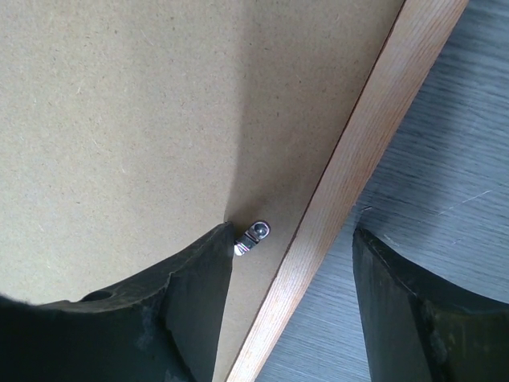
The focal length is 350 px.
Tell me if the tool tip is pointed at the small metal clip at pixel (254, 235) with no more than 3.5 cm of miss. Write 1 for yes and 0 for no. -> 1
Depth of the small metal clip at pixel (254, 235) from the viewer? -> Depth: 15.2 cm.
